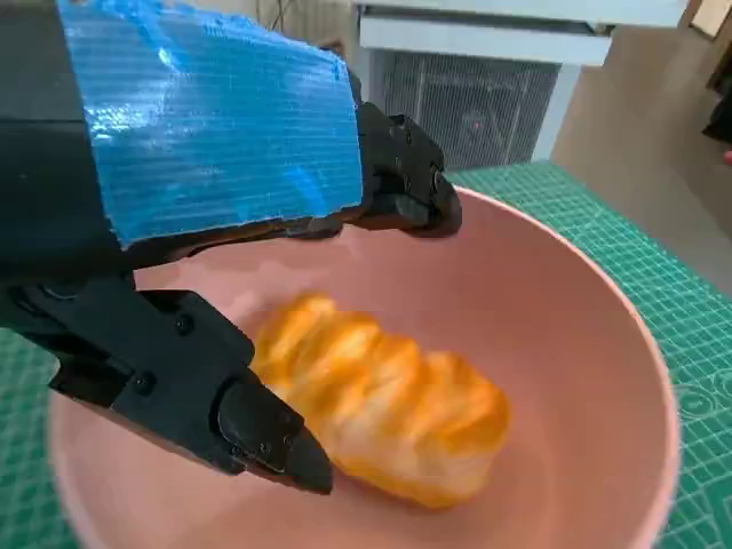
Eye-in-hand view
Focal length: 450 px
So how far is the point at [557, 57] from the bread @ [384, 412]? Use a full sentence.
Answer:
The distance from the point at [557, 57] to the bread @ [384, 412] is 0.998 m.
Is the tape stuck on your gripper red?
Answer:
No, it's blue.
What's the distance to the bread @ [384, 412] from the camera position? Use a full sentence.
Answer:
In this image, the depth of the bread @ [384, 412] is roughly 0.171 m.
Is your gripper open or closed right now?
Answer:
Open
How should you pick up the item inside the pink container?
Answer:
Close your fingers gently around its sides so you don't squash it, then lift it straight up clear of the rim.
